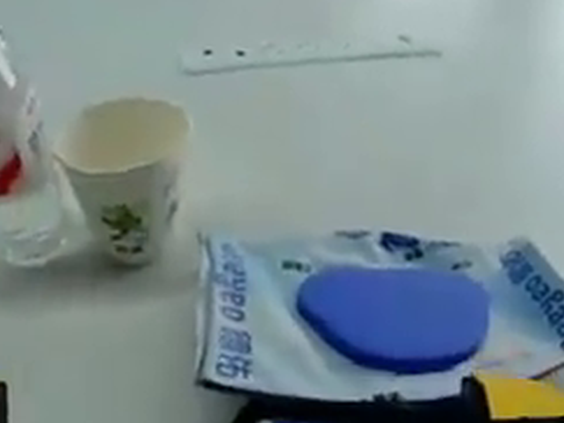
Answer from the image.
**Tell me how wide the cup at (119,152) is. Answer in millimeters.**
Around 61 millimeters across.

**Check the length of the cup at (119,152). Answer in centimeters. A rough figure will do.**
It comes to about 9 centimeters.

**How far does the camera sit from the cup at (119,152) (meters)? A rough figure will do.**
Roughly 0.28 meters.

